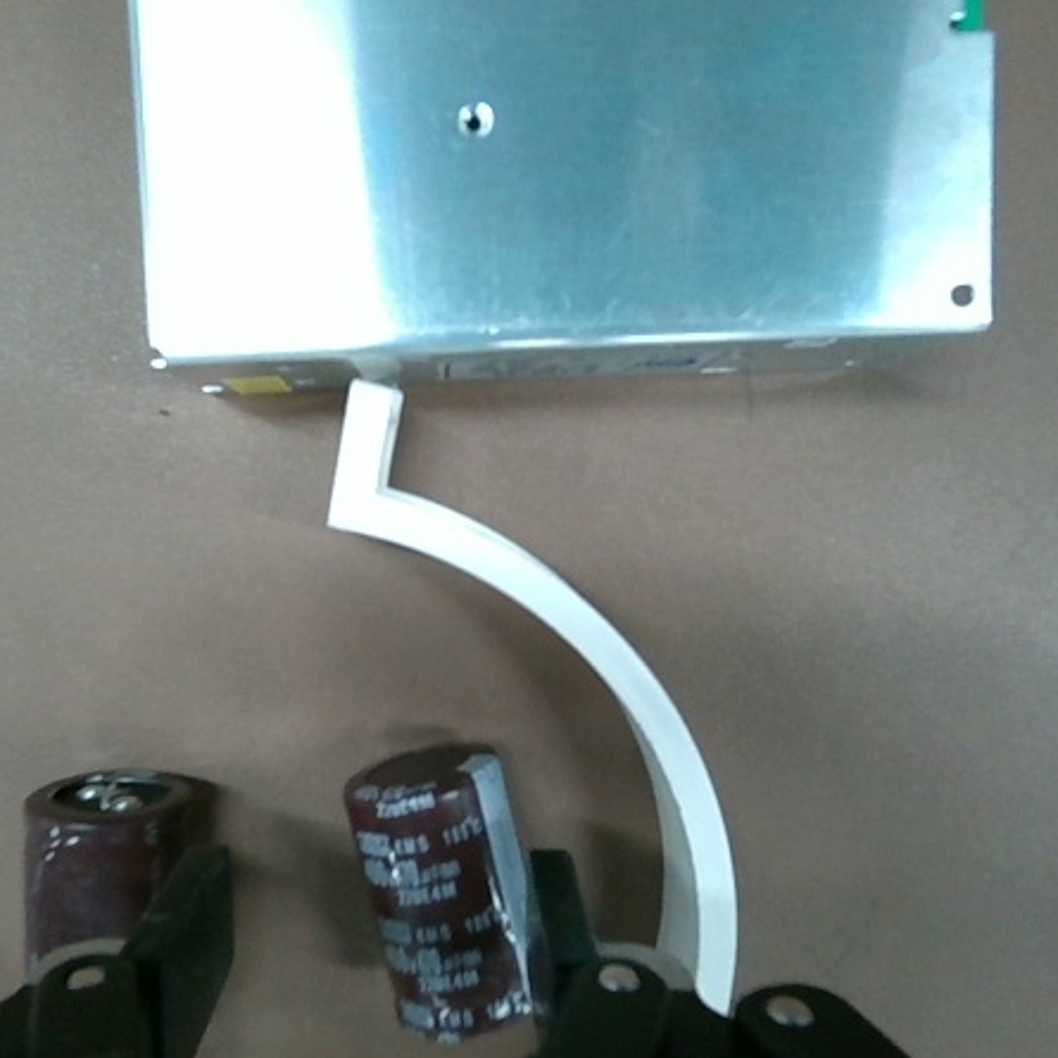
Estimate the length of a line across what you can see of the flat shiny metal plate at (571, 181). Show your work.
Real size ≈ 12.9 cm
Opposite edges: (141, 194), (992, 194)
Apparent size = 992 - 141 = 851 px
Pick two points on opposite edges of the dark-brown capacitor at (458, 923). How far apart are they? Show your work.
Real size ≈ 5.1 cm
Opposite edges: (415, 749), (486, 1033)
Apparent size = sqrt((486 - 415)^2 + (1033 - 749)^2) = 293 px
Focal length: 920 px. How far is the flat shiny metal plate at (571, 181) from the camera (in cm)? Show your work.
Depth = focal length * real size / apparent size = 920 * 12.9 / 851 = 13.9 cm
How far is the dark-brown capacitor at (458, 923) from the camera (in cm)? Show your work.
Depth = focal length * real size / apparent size = 920 * 5.1 / 293 = 16.0 cm
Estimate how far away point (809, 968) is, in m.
0.189
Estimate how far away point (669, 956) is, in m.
0.177
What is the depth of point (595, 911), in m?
0.188
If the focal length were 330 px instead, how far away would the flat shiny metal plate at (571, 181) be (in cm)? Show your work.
Depth = focal length * real size / apparent size = 330 * 12.9 / 851 = 5.0 cm
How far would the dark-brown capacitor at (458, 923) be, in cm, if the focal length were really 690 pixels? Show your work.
Depth = focal length * real size / apparent size = 690 * 5.1 / 293 = 12.0 cm
